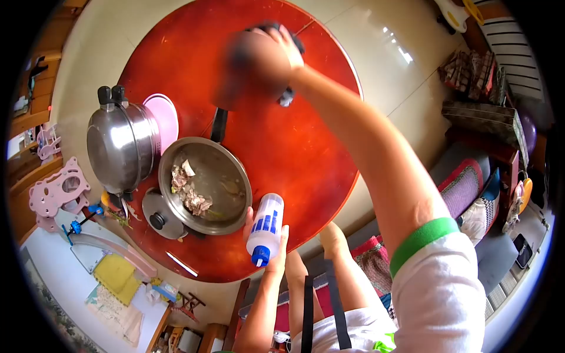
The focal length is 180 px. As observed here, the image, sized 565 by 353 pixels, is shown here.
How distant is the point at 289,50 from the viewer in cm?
32.9

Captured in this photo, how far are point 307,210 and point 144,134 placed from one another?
49.5 centimetres

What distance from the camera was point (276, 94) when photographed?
39.0 cm

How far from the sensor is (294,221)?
521 mm

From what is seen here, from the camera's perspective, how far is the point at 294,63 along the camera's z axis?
1.094ft

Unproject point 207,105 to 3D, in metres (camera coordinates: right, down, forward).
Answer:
(-0.193, -0.167, 0.417)

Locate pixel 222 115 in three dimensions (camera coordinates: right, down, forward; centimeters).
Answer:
(-12.5, -11.2, 34.9)

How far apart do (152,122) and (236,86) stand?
251 millimetres

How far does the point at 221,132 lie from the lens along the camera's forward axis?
0.373 meters

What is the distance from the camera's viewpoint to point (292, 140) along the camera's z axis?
42.7 cm

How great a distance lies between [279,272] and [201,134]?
40.0cm

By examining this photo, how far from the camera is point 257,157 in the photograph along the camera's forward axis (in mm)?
463

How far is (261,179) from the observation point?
485 millimetres

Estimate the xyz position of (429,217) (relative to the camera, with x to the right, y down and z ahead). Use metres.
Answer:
(0.125, 0.040, 0.112)

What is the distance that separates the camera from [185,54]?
0.366 meters
